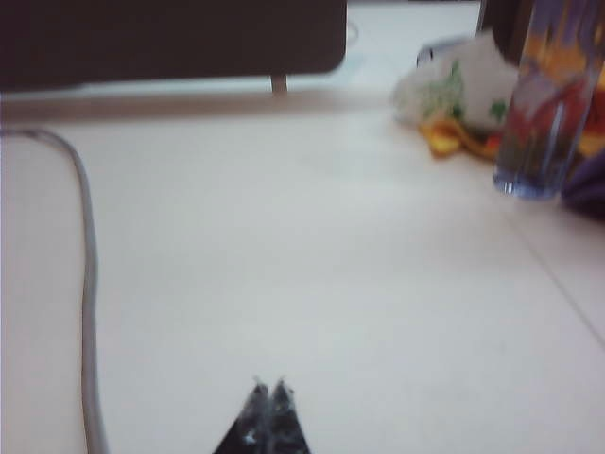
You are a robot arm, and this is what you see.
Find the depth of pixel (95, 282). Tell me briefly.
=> The camera depth at pixel (95, 282) is 320 millimeters.
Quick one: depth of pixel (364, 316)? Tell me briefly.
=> The photo places pixel (364, 316) at a depth of 287 millimeters.
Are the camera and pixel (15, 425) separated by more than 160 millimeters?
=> yes
